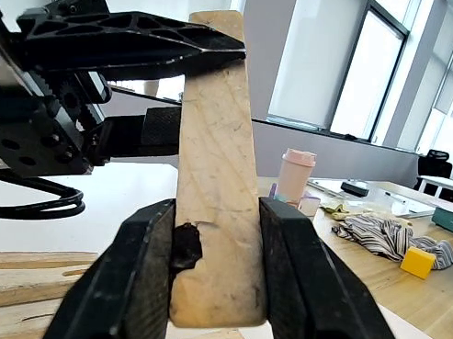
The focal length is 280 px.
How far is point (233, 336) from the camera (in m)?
0.276
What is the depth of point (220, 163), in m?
0.106
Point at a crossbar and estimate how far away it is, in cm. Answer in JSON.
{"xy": [212, 106], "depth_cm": 11.8}
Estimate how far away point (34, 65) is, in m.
0.125
